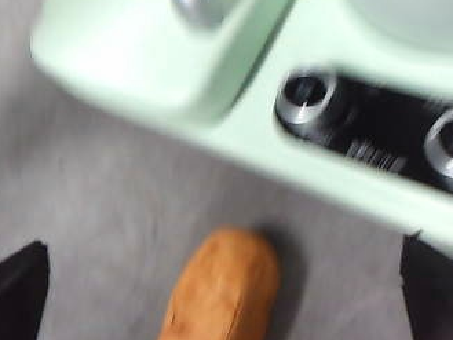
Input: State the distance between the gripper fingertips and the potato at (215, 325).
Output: ~22.1 cm.
